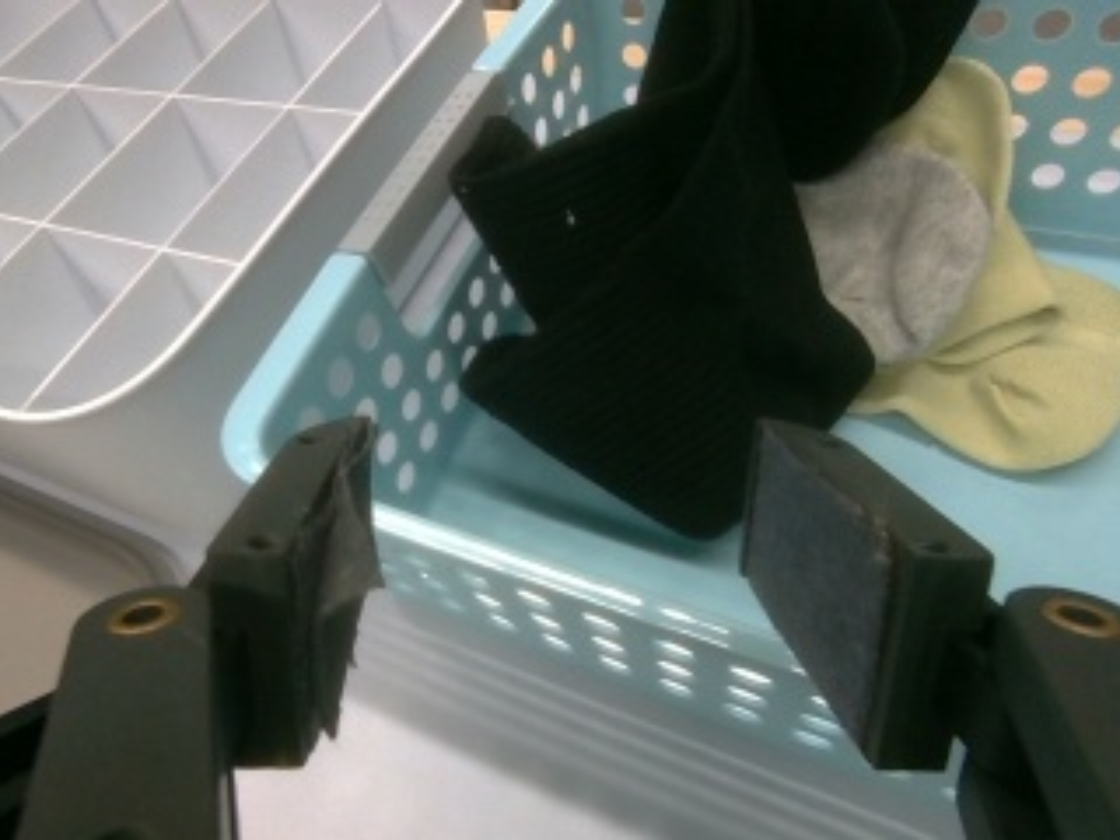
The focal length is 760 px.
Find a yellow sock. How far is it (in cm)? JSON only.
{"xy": [1027, 369], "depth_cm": 21.3}
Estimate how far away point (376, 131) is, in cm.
23.7
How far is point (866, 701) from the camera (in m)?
0.074
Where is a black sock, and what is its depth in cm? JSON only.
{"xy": [694, 295], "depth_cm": 18.6}
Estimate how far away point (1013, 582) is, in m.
0.192
